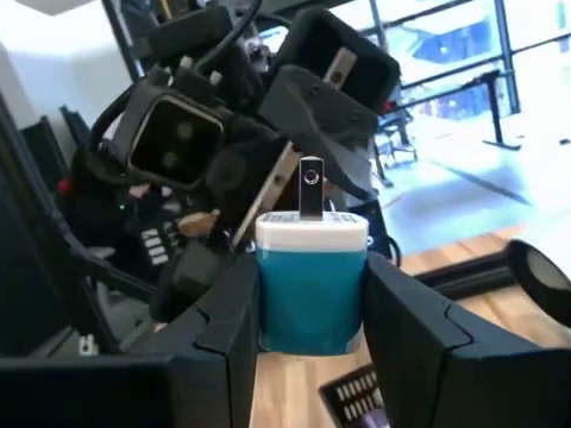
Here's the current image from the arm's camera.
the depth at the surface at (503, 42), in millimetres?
3822 mm.
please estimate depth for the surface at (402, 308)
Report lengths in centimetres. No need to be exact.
8 cm.
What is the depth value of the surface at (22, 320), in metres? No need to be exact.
2.61 m.
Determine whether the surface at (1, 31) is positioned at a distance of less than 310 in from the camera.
Yes.
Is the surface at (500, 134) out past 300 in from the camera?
No.
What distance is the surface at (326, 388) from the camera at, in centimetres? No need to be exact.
41 cm.
